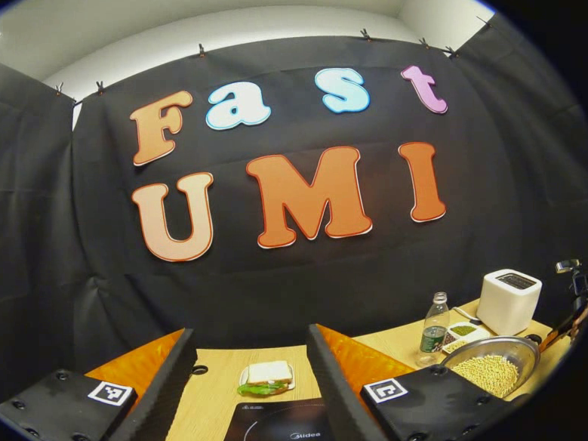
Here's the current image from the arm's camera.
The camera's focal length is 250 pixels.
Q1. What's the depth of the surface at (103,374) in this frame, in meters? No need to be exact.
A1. 0.06 meters

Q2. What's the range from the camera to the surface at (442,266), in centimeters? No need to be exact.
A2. 70 centimeters

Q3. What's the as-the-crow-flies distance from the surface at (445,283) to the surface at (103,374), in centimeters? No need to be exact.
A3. 91 centimeters

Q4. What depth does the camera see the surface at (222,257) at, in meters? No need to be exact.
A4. 0.69 meters

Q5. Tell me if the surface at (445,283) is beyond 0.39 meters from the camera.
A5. Yes

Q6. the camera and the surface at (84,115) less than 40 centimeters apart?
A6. No

